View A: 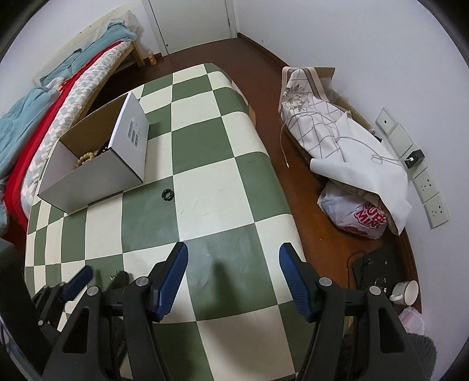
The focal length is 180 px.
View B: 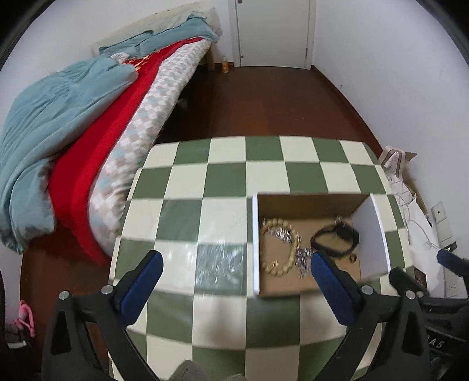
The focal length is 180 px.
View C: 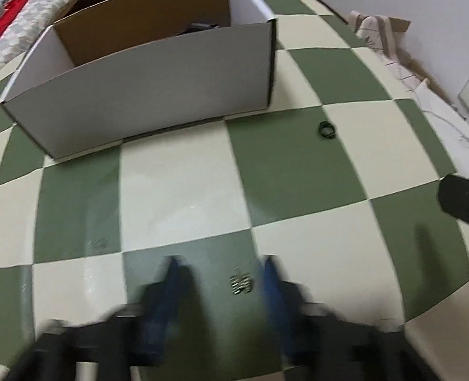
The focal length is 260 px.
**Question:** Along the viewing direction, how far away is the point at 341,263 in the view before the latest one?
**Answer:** 0.235 m

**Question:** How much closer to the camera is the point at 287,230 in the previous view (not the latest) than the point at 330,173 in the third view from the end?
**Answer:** 0.185 m

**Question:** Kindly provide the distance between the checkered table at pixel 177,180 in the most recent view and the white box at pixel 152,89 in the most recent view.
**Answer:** 0.059 m

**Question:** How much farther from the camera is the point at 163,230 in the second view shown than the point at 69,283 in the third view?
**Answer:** 0.158 m

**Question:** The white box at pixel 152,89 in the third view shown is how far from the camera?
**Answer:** 0.140 m

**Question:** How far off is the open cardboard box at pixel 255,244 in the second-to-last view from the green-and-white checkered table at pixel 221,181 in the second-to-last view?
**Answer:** 0.163 m

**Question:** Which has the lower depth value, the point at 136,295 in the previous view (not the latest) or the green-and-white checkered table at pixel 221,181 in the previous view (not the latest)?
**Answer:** the point at 136,295 in the previous view (not the latest)

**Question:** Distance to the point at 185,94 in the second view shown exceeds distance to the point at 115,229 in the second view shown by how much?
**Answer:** 1.125 m

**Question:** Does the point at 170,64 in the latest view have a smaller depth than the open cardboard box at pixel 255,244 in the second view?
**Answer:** yep

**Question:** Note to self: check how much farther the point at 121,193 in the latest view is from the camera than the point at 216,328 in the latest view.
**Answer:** 0.036 m

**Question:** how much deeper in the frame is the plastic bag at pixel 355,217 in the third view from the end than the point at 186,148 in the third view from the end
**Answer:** 0.236 m

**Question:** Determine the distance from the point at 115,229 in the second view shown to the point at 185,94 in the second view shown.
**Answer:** 1.559 m

